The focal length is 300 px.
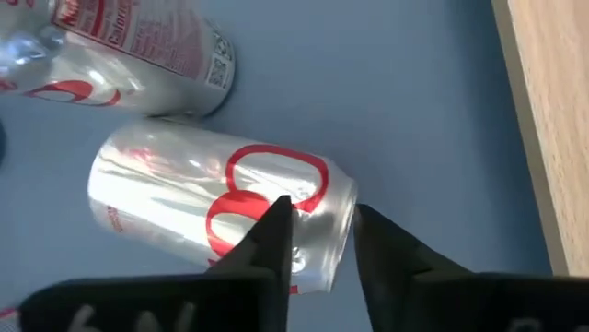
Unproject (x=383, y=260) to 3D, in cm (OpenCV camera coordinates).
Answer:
(2.1, 2.3, 7.5)

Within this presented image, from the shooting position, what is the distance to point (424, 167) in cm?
15.0

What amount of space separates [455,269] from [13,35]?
0.438ft

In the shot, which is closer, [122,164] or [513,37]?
[513,37]

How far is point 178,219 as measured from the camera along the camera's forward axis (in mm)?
126

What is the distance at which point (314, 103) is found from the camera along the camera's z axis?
0.522ft

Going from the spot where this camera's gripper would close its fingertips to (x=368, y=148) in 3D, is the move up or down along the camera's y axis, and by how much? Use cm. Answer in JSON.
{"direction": "up", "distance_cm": 2.9}

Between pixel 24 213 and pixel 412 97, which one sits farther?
pixel 24 213

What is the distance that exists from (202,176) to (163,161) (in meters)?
0.021

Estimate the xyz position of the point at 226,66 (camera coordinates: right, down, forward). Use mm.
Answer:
(-40, -55, 164)

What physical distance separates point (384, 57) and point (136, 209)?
13.8 centimetres

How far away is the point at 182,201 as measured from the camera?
0.125 metres

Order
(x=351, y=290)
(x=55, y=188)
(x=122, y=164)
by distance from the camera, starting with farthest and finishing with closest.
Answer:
(x=55, y=188) → (x=351, y=290) → (x=122, y=164)

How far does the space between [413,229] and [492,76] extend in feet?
0.274

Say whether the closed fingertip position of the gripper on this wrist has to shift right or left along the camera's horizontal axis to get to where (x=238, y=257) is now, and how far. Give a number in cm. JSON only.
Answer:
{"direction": "left", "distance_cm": 2.4}

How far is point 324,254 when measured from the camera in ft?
0.375

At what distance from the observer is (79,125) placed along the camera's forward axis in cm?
19.3

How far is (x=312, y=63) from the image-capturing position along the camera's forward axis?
6.21 inches

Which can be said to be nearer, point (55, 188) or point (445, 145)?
point (445, 145)

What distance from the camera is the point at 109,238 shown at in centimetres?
19.4

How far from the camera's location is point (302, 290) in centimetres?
11.8

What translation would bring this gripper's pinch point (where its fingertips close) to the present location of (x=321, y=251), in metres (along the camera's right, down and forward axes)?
(-0.002, 0.014, 0.005)

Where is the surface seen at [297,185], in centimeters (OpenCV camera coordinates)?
(0.0, 0.7, 11.7)

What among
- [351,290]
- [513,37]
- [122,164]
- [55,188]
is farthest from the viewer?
[55,188]

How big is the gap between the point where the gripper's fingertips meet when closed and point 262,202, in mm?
27

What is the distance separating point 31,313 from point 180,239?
3.74 inches
